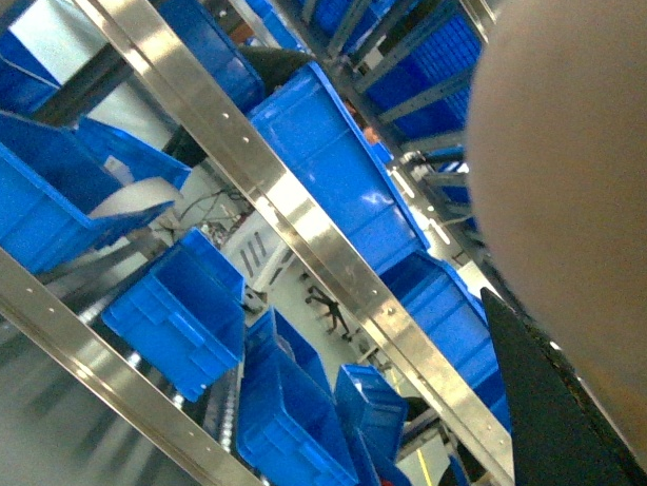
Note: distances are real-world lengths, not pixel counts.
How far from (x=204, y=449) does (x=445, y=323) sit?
2.143ft

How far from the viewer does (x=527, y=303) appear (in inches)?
2.98

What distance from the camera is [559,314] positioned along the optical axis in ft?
0.22

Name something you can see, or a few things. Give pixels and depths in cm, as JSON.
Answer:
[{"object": "tray", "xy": [345, 171], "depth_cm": 86.8}]

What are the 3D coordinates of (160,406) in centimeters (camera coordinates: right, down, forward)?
(-35.8, 36.1, 93.6)

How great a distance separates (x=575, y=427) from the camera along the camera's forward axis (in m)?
0.07

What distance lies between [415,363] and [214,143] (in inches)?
22.64

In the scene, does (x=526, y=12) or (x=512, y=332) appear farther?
(x=512, y=332)

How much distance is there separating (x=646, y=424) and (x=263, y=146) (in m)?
0.70

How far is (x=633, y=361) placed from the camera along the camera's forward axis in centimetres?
5.9

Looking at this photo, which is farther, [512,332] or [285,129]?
[285,129]

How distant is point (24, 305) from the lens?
87.5cm

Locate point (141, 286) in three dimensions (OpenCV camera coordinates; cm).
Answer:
(-39.5, 9.5, 93.8)

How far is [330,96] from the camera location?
79.0cm

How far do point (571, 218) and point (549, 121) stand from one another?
0.045 feet

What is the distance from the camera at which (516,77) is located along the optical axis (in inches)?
2.48

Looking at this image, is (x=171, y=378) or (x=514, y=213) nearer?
(x=514, y=213)

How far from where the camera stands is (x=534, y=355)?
0.08m
